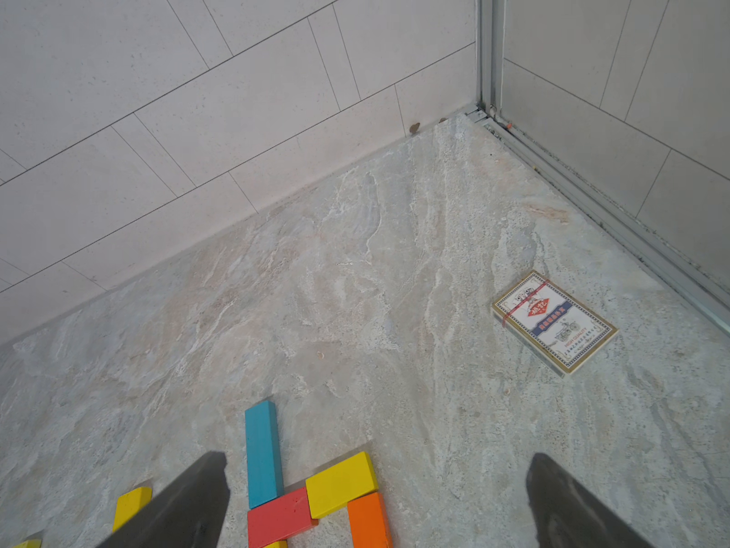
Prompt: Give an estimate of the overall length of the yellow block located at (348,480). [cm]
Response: Around 6.4 cm

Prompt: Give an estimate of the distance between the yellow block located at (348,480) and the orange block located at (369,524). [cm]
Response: Around 3.5 cm

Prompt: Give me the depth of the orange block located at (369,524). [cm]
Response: Around 25.1 cm

